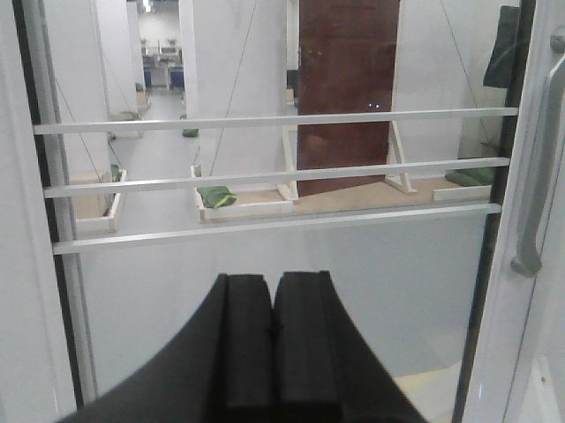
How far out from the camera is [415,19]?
1.674ft

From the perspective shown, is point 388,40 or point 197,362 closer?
point 197,362

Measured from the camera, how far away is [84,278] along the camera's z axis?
1.725 ft

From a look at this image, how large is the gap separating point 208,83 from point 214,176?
4.20 inches

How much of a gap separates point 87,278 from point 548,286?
67.4 centimetres

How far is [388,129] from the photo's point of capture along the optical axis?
21.43 inches

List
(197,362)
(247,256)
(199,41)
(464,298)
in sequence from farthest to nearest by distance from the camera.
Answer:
(464,298), (247,256), (199,41), (197,362)

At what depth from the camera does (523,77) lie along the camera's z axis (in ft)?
1.80

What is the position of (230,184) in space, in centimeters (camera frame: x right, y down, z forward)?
(-4.9, -1.0, 51.7)

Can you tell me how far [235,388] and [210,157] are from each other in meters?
0.43

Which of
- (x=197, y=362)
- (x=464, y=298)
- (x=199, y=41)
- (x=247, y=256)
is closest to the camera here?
(x=197, y=362)

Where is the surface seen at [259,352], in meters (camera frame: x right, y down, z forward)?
(-0.002, 0.031, 0.085)

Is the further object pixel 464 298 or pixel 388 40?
pixel 464 298

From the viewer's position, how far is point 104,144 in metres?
0.47

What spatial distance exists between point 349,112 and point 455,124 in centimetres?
15.2

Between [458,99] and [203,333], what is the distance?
548mm

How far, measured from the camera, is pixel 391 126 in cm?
54.4

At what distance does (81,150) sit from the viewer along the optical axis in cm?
47.4

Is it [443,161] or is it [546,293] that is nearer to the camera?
[443,161]

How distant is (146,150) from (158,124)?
3.2cm

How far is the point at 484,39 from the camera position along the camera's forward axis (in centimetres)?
53.8

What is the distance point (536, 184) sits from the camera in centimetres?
56.9

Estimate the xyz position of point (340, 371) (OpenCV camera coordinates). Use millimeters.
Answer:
(12, 32, 78)
